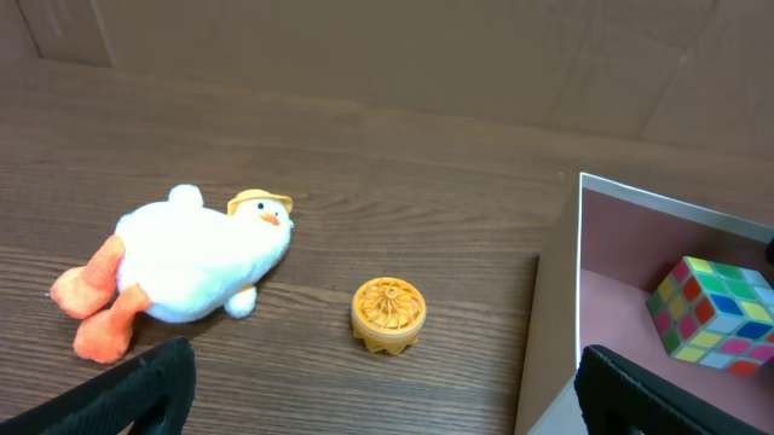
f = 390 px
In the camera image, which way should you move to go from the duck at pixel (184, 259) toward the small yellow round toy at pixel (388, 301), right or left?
Right

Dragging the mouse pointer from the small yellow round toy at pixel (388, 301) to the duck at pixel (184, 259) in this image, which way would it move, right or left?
Left

